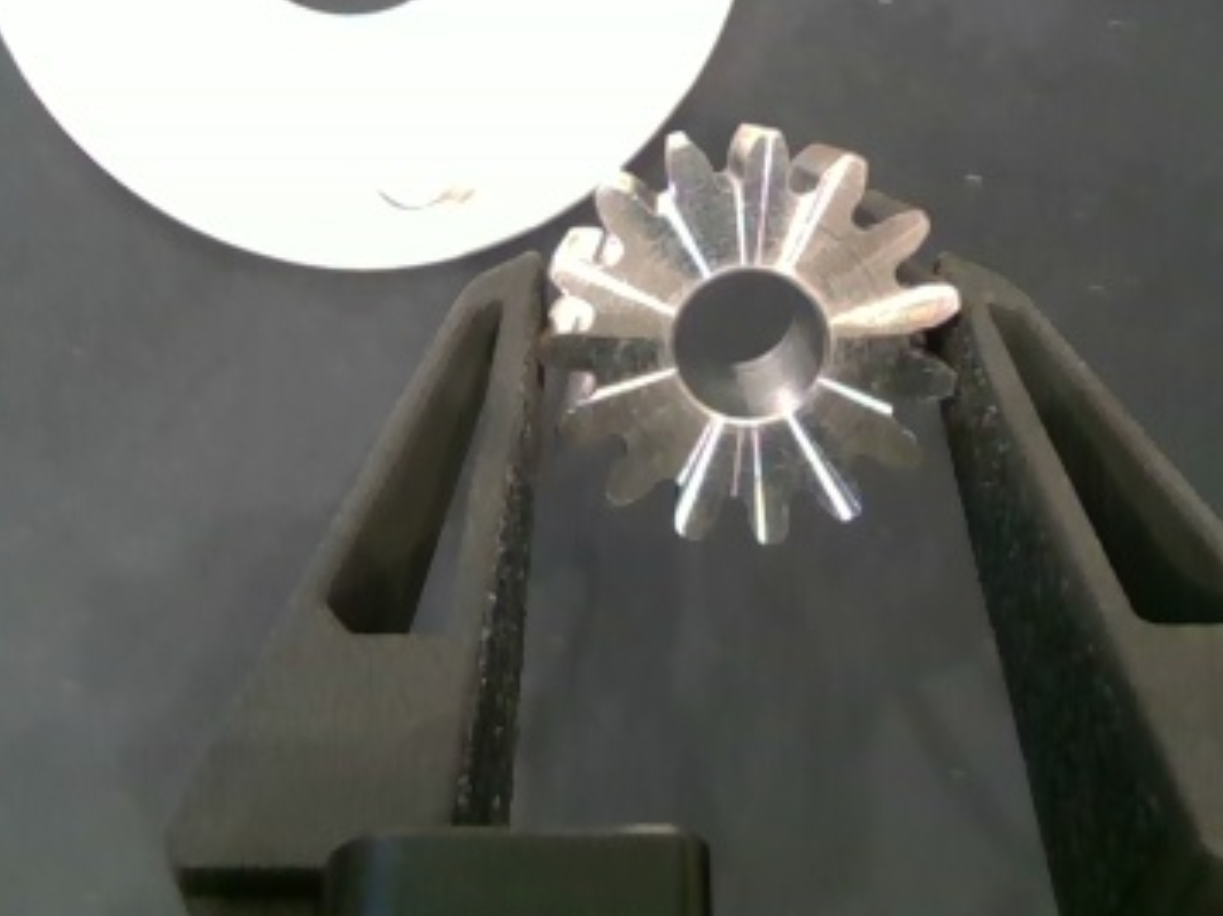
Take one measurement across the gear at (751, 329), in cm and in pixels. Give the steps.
True span ≈ 3.8 cm
Endpoints: (744, 503), (761, 128)
Apparent span = √((761 - 744)² + (503 - 128)²) = 375 px
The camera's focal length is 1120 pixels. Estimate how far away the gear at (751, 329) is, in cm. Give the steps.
Distance from the camera = focal length · true span / apparent span = 1120 · 3.8 / 375 = 11.3 cm
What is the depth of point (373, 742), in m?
0.07
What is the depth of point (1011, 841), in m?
0.22
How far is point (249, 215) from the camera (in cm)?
20.5
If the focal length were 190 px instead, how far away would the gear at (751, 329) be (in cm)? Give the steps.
Distance from the camera = focal length · true span / apparent span = 190 · 3.8 / 375 = 1.9 cm
